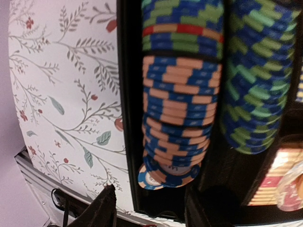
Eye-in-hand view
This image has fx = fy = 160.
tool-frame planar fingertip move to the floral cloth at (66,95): Left: 80 millimetres; up: 41 millimetres
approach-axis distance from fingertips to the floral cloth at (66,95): 69 millimetres
